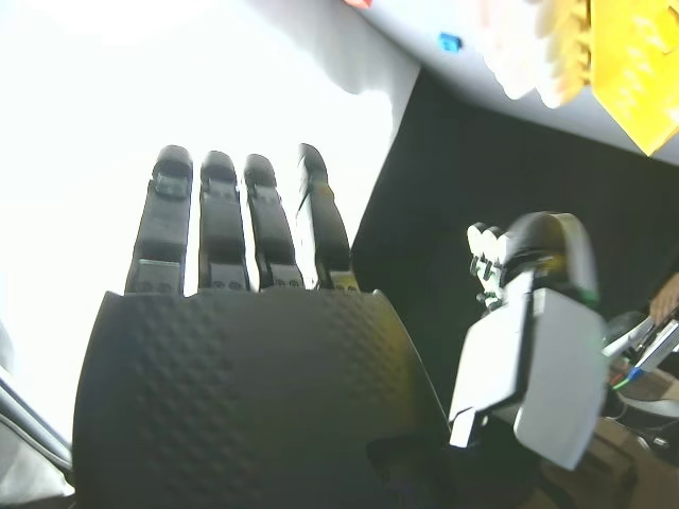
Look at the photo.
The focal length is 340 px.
Work out how far pixel (456, 125) is from the camera's viewpoint.
=> approximately 0.757 m
From the camera's point of view, which is nearer: pixel (250, 120) or pixel (197, 32)?
=> pixel (197, 32)
camera to pixel (446, 70) distance pls
=> approximately 0.612 m
